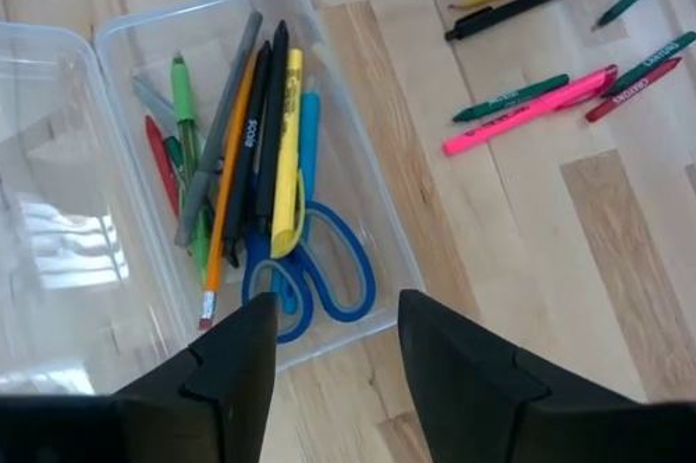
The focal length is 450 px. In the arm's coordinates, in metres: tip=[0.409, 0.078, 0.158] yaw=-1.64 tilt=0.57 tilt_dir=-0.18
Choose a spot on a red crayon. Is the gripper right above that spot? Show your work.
Red crayon: at (666, 68)
Spot straight below the gripper: (301, 324)
Offset right in the image ≈ 0.260 m
Offset up in the image ≈ 0.178 m
Image right, in the arm's axes = (cos(yaw), sin(yaw)) = (cos(-1.64), sin(-1.64)) = (-0.069, -0.998)
Image up, in the arm's axes = (-sin(yaw), cos(yaw)) = (0.998, -0.069)
Move = offset right × image right + offset up × image up = 0.260 × (-0.069, -0.998) + 0.178 × (0.998, -0.069) = (0.160, -0.272) m
New position = tip + move = (0.409, 0.078) + (0.160, -0.272) = (0.569, -0.194) m
Length of the move = √(0.160² + (-0.272)²) = 0.316 m
Lined up (within 0.02 m)? 0.316 ≥ 0.02, so no
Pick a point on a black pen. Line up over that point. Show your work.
Black pen: at (233, 225)
Spot straight below the gripper: (301, 324)
Offset right in the image ≈ -0.038 m
Offset up in the image ≈ 0.052 m
Image right, in the arm's axes = (cos(yaw), sin(yaw)) = (cos(-1.64), sin(-1.64)) = (-0.069, -0.998)
Image up, in the arm's axes = (-sin(yaw), cos(yaw)) = (0.998, -0.069)
Move = offset right × image right + offset up × image up = -0.038 × (-0.069, -0.998) + 0.052 × (0.998, -0.069) = (0.055, 0.034) m
New position = tip + move = (0.409, 0.078) + (0.055, 0.034) = (0.464, 0.112) m
Length of the move = √(0.055² + 0.034²) = 0.065 m
Lined up to begin with (within 0.02 m)? 0.065 ≥ 0.02, so no
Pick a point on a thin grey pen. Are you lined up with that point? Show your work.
Thin grey pen: at (195, 195)
Spot straight below the gripper: (301, 324)
Offset right in the image ≈ -0.059 m
Offset up in the image ≈ 0.069 m
Image right, in the arm's axes = (cos(yaw), sin(yaw)) = (cos(-1.64), sin(-1.64)) = (-0.069, -0.998)
Image up, in the arm's axes = (-sin(yaw), cos(yaw)) = (0.998, -0.069)
Move = offset right × image right + offset up × image up = -0.059 × (-0.069, -0.998) + 0.069 × (0.998, -0.069) = (0.073, 0.054) m
New position = tip + move = (0.409, 0.078) + (0.073, 0.054) = (0.482, 0.132) m
Length of the move = √(0.073² + 0.054²) = 0.091 m
Lined up (within 0.02 m)? 0.091 ≥ 0.02, so no
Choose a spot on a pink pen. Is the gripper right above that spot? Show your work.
Pink pen: at (585, 89)
Spot straight below the gripper: (301, 324)
Offset right in the image ≈ 0.193 m
Offset up in the image ≈ 0.156 m
Image right, in the arm's axes = (cos(yaw), sin(yaw)) = (cos(-1.64), sin(-1.64)) = (-0.069, -0.998)
Image up, in the arm's axes = (-sin(yaw), cos(yaw)) = (0.998, -0.069)
Move = offset right × image right + offset up × image up = 0.193 × (-0.069, -0.998) + 0.156 × (0.998, -0.069) = (0.142, -0.203) m
New position = tip + move = (0.409, 0.078) + (0.142, -0.203) = (0.551, -0.125) m
Length of the move = √(0.142² + (-0.203)²) = 0.248 m
Lined up (within 0.02 m)? 0.248 ≥ 0.02, so no
